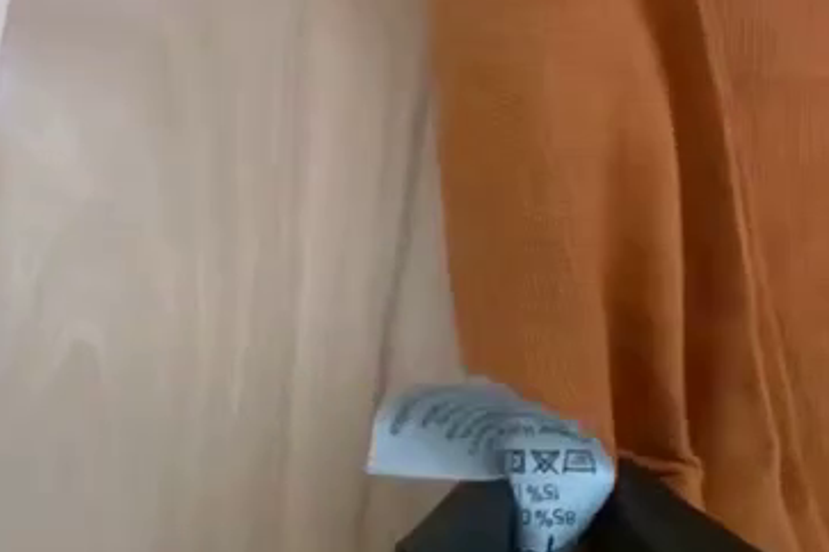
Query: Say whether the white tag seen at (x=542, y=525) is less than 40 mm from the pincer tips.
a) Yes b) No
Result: a
